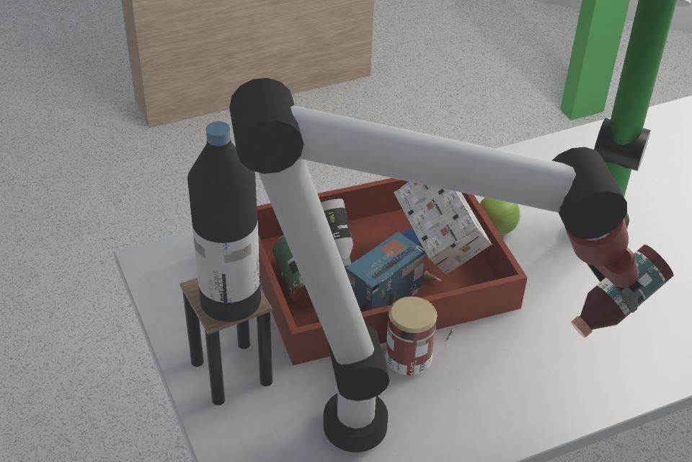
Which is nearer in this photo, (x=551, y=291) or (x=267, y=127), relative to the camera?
(x=267, y=127)

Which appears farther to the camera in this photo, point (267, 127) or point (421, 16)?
point (421, 16)

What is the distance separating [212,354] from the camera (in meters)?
1.523

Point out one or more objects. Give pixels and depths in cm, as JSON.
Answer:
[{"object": "box", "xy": [387, 273], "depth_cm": 168.1}]

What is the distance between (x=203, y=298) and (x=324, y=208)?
33.6cm

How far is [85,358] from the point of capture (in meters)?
2.709

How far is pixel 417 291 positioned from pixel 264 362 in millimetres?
320

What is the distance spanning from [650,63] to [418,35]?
2.283 meters

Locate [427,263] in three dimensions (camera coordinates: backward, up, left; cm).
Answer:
(-183.4, -5.6, -14.1)

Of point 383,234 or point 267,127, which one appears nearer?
point 267,127

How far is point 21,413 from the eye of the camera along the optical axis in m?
2.579

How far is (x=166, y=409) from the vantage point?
8.521 ft

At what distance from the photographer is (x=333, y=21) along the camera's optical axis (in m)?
3.438

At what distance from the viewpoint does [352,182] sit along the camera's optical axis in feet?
10.628

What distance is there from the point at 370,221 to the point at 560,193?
0.752 m

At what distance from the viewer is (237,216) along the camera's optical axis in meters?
1.365

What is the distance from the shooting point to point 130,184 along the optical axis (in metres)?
3.210

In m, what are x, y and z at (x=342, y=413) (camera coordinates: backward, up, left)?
(-1.527, -0.264, 0.006)
